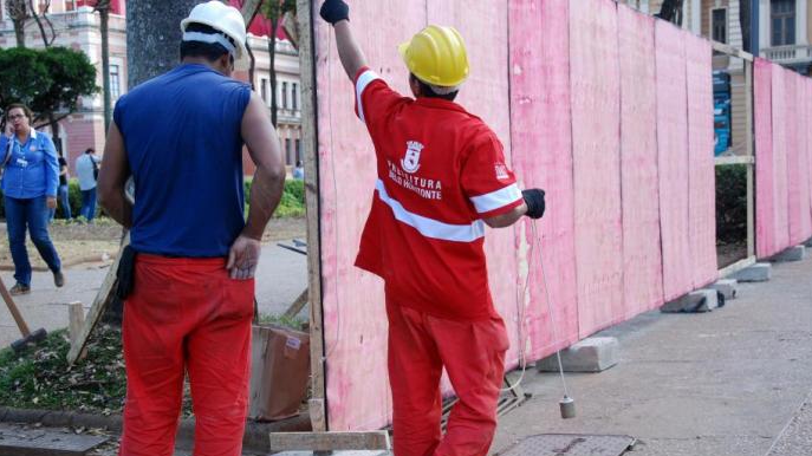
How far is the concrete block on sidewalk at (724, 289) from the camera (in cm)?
1091.4
